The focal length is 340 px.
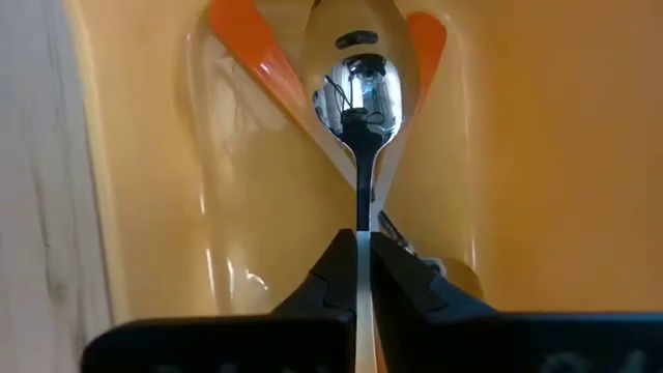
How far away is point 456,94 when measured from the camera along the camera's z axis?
0.140 m

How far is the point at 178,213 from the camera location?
0.120 meters

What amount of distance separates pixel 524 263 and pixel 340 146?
0.274 ft

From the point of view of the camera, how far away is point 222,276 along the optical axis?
0.127 m

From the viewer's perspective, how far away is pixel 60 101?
0.117m

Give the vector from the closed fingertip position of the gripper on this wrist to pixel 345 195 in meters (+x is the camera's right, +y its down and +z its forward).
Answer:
(-0.008, -0.015, 0.024)

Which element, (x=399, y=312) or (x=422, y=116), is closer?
(x=399, y=312)

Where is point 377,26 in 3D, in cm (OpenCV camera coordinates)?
(1.3, -5.4, 11.1)

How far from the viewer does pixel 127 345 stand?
3.3 cm

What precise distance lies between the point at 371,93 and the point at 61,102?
0.109 metres

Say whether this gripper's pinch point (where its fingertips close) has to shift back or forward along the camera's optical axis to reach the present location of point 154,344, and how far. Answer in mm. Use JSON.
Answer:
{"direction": "back", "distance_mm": 76}

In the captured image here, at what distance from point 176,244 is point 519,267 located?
0.128m

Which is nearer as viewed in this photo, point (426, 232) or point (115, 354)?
point (115, 354)

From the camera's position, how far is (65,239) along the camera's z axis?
12.1 centimetres

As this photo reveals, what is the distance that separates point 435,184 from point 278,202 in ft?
0.216

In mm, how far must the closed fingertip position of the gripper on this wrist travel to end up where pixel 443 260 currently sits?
49

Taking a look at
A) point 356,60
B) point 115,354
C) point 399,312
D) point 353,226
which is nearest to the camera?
point 115,354

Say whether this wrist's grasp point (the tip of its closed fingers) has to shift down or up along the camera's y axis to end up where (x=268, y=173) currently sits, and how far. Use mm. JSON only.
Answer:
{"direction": "up", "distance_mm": 24}

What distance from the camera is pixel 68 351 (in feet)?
0.405

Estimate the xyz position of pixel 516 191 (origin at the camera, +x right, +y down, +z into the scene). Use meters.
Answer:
(0.069, 0.002, 0.129)

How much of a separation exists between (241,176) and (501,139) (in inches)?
4.07

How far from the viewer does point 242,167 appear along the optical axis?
0.126m

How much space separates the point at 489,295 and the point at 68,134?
0.174 m

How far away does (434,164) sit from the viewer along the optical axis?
141 mm

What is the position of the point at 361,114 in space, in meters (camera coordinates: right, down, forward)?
(0.007, -0.023, 0.107)

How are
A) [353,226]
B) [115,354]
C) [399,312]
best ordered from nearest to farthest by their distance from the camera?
[115,354]
[399,312]
[353,226]
